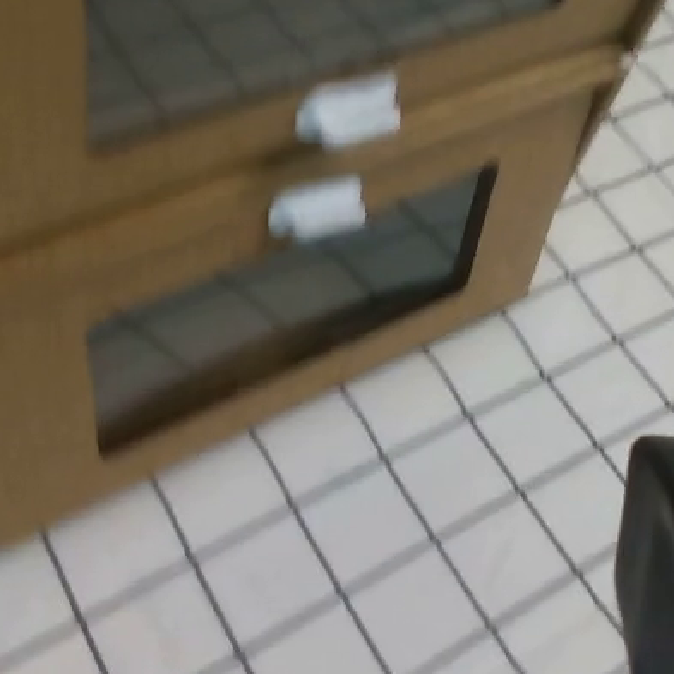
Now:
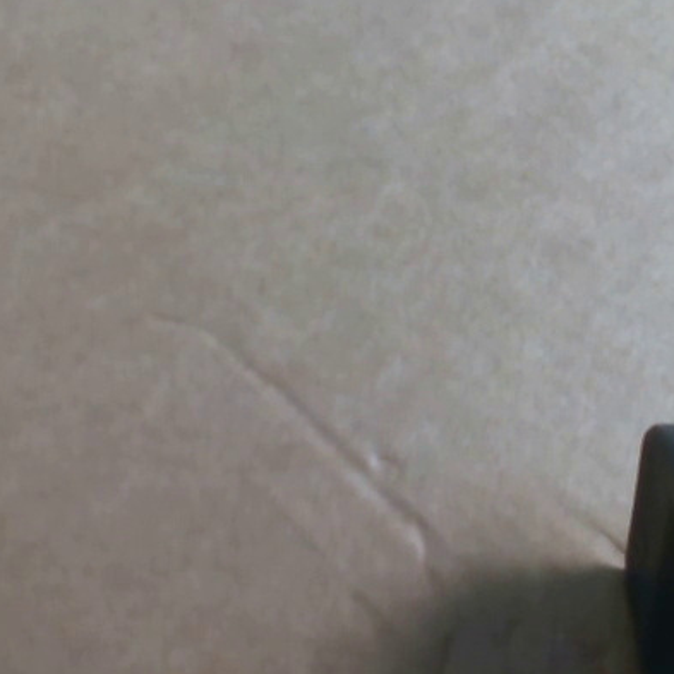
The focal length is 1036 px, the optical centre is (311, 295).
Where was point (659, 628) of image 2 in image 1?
on the gripper
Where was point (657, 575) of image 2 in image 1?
on the gripper
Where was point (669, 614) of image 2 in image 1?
on the gripper
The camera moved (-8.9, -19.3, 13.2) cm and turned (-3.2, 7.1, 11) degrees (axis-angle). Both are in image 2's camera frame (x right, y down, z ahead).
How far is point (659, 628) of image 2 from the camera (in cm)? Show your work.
In image 1: it moves with the camera, so can't triangulate
Estimated depth ≈ 10.5 cm
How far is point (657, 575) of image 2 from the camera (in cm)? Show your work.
In image 1: it moves with the camera, so can't triangulate
Estimated depth ≈ 10.5 cm
